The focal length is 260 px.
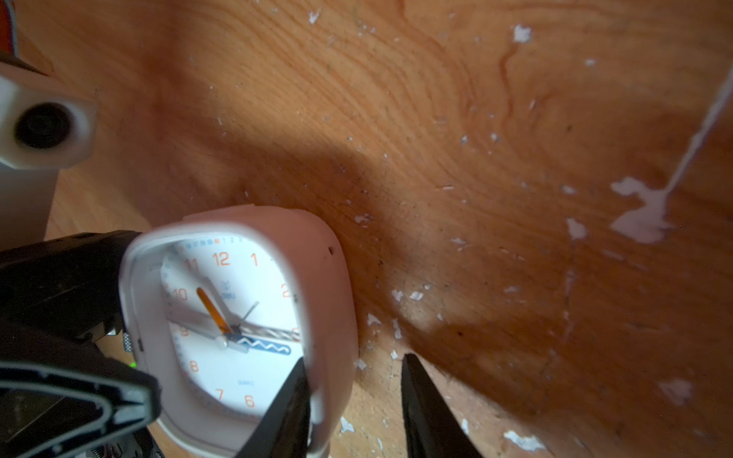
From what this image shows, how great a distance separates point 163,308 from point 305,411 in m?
0.091

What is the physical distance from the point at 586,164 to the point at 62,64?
16.32 inches

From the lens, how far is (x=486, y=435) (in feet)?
0.315

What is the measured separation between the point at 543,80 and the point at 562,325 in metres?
0.070

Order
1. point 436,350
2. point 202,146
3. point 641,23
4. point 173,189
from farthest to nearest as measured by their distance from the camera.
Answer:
point 173,189
point 202,146
point 436,350
point 641,23

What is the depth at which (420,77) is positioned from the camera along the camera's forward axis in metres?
0.091

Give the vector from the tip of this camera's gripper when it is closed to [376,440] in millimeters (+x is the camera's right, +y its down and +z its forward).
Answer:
(8, 45, 26)

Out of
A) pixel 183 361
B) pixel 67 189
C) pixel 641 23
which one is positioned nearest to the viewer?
pixel 641 23

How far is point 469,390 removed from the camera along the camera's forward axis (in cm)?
9.7

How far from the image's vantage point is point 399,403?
11.3cm

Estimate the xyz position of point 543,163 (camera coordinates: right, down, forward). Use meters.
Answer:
(0.056, -0.017, 0.077)

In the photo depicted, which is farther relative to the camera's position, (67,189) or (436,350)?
(67,189)

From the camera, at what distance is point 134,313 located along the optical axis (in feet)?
0.373

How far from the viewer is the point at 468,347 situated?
0.311 ft

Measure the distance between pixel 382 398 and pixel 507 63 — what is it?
0.429 ft

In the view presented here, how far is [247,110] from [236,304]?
91 mm

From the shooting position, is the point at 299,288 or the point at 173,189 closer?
the point at 299,288

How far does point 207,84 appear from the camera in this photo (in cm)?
14.8

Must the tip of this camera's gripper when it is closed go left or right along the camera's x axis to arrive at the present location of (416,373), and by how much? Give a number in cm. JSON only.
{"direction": "right", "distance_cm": 1.8}

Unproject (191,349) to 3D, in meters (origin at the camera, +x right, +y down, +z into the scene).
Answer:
(-0.081, 0.057, 0.124)

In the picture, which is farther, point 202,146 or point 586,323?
point 202,146

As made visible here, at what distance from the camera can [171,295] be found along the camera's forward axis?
12.1 centimetres

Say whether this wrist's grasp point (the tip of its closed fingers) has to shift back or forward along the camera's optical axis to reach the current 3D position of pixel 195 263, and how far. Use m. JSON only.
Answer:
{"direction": "forward", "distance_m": 0.020}

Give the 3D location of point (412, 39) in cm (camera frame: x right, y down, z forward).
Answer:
(1.9, -6.1, 9.1)

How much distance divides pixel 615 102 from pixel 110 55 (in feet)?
1.010

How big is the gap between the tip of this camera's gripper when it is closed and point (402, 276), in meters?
0.036

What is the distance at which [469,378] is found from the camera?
96 millimetres
